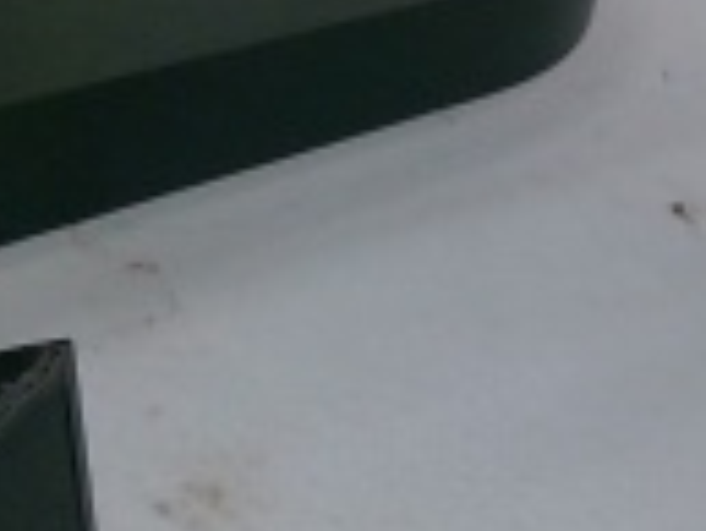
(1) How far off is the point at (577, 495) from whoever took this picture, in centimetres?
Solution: Looks like 18.9 cm.
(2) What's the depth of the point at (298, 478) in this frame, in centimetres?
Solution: I'd estimate 18.6 cm.
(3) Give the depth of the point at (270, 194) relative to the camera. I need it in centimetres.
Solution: It's 24.2 cm away.
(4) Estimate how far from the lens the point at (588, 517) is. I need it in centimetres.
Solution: The depth is 18.5 cm.
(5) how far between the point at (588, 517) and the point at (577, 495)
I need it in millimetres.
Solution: Close to 5 mm.
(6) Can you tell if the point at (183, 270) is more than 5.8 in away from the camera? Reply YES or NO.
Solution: YES
